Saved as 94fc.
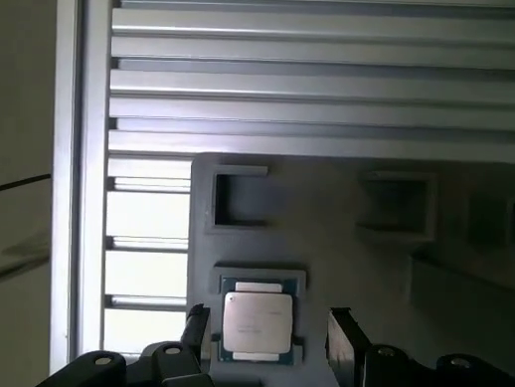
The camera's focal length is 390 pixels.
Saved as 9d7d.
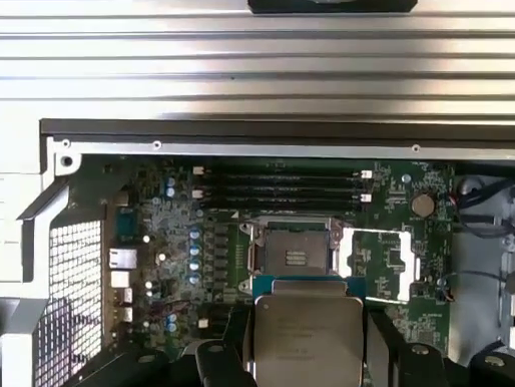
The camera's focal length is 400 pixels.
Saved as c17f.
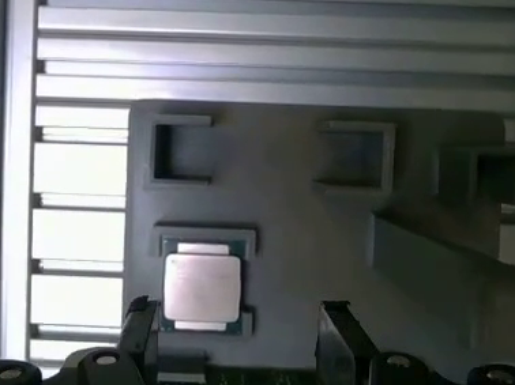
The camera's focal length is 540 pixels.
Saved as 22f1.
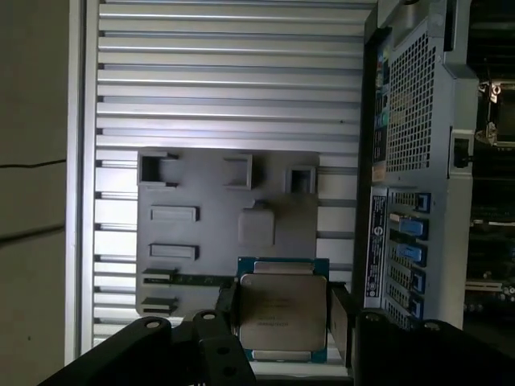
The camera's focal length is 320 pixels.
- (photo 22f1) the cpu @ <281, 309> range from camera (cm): 15.5
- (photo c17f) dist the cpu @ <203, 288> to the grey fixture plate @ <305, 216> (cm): 7.1
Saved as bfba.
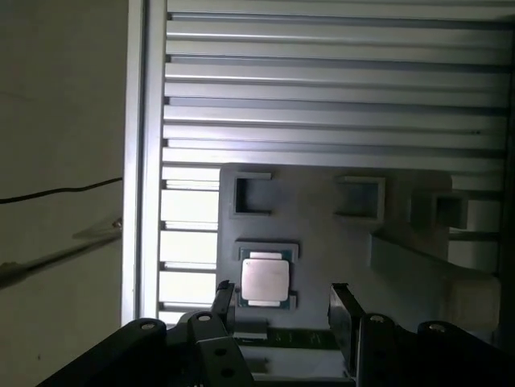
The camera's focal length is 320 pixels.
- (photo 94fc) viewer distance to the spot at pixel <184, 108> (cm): 25.7
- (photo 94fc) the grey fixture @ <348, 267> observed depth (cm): 25.5
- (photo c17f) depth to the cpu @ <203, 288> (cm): 30.0
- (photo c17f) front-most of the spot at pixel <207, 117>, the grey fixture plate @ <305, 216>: spot at pixel <207, 117>
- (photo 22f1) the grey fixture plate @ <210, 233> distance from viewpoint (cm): 38.5
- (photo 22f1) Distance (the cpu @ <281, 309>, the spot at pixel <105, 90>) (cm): 36.0
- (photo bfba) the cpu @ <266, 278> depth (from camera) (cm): 28.4
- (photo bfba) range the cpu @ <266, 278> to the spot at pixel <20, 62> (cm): 130.3
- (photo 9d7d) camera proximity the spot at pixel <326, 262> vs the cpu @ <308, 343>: cpu @ <308, 343>
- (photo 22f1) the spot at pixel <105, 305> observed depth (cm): 39.9
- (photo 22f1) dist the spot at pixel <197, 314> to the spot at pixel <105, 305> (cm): 34.5
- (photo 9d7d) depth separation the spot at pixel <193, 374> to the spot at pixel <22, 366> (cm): 11.7
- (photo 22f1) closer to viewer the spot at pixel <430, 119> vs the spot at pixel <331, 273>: spot at pixel <430, 119>
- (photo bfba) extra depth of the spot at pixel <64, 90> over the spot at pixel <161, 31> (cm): 81.2
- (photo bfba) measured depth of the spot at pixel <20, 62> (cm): 111.0
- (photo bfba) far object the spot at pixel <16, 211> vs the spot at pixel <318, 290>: spot at pixel <16, 211>
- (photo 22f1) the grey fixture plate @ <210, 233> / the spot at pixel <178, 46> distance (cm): 23.1
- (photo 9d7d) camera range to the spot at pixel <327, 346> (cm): 15.4
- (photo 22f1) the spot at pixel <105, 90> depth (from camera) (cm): 38.9
